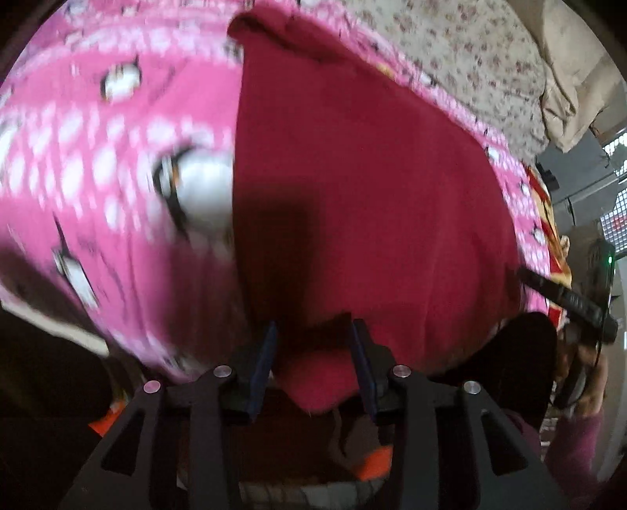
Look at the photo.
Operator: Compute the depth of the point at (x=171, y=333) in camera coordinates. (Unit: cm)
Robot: Approximately 11.0 cm.
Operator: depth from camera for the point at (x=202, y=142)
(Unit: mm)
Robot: Roughly 105 mm from the viewpoint.
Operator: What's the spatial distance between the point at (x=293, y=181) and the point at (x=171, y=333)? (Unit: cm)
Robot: About 10.5 cm apart.
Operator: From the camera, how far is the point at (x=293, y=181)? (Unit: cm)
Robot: About 12.2 cm.
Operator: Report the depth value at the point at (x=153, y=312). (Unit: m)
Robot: Roughly 0.102 m.
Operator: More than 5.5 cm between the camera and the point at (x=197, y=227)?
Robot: Yes.
